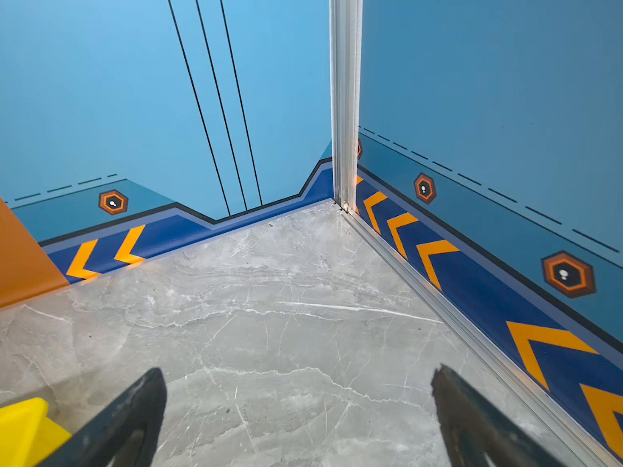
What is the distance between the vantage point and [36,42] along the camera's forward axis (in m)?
0.334

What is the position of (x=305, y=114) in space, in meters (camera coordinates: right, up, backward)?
(-0.014, 0.222, -0.535)

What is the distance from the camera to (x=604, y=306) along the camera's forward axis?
0.264 meters

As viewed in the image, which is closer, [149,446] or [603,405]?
[149,446]

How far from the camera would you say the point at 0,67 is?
33.2cm

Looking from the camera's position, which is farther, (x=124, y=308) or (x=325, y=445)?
(x=124, y=308)

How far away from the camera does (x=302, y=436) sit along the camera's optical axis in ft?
0.922

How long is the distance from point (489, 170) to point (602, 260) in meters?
0.127

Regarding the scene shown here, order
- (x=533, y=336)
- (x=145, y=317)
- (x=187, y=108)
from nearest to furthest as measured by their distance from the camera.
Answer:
1. (x=533, y=336)
2. (x=145, y=317)
3. (x=187, y=108)

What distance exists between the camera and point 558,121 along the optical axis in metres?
0.254

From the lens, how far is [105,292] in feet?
1.482

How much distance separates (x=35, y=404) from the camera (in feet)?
0.813

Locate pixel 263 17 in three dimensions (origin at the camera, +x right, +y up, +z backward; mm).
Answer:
(-77, 324, -427)

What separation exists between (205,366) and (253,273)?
0.156 metres

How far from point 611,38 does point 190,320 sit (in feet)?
1.694

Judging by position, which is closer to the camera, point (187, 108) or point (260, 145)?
point (187, 108)

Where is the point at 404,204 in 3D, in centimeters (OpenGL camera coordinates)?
(16.2, 4.8, -48.2)

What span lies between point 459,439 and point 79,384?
0.442 meters

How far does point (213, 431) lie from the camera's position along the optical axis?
0.949 feet

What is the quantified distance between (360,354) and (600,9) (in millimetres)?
363

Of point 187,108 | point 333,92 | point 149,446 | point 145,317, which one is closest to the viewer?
point 149,446

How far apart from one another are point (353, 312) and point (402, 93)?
1.026 ft

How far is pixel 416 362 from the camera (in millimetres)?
331
